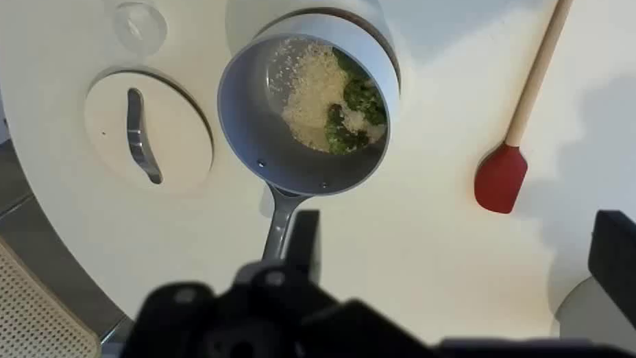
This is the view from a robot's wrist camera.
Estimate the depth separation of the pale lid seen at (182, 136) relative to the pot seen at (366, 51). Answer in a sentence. The front-to-back separation from the pot seen at (366, 51) back to the pale lid seen at (182, 136) is 222 mm.
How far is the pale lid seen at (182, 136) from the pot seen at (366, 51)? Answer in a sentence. The direct distance between the pale lid seen at (182, 136) and the pot seen at (366, 51) works out to 339 mm.
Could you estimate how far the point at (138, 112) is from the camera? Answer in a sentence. Along the camera's viewing axis, the point at (138, 112) is 733 mm out.
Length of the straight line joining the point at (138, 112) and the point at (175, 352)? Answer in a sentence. From the point at (138, 112) to the point at (175, 352) it is 690 mm.
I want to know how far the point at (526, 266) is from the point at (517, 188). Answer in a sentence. The point at (526, 266) and the point at (517, 188) are 143 mm apart.
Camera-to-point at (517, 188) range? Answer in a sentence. The camera sees the point at (517, 188) at a depth of 653 mm.
